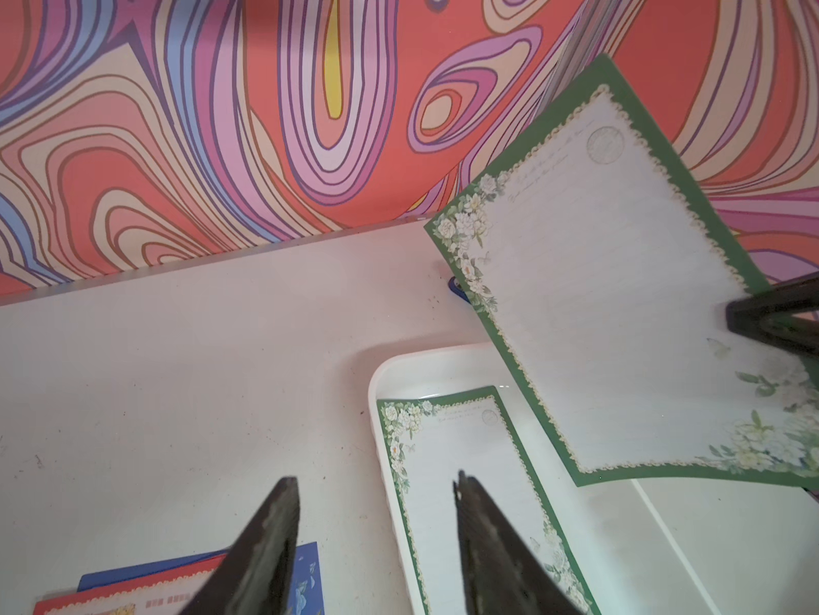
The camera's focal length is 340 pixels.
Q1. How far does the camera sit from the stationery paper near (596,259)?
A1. 8.9 in

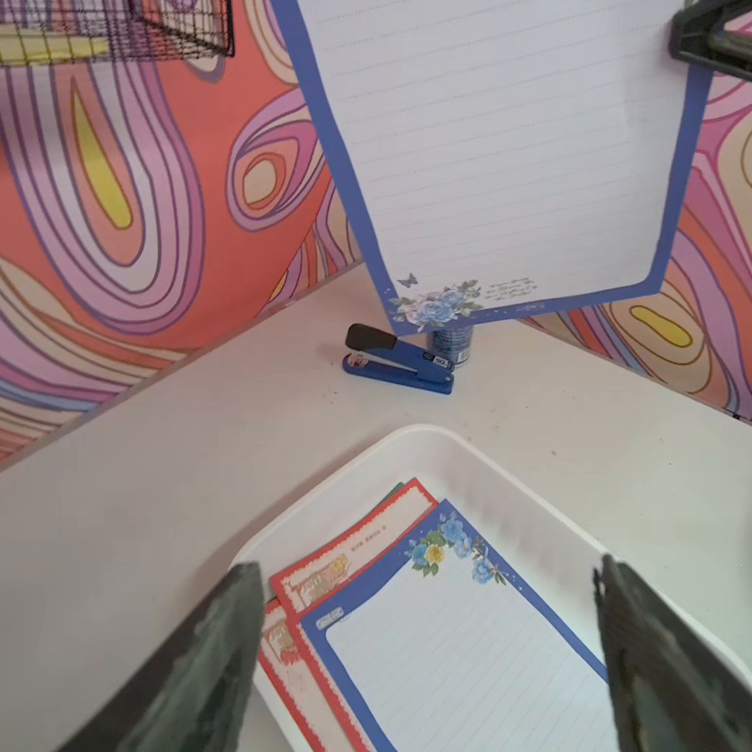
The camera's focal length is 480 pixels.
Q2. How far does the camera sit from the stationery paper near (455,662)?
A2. 15.0 in

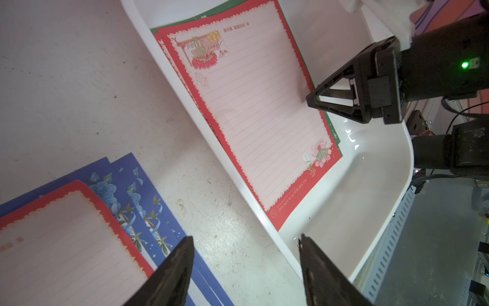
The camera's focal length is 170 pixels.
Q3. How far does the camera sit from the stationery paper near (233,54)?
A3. 8.4 in

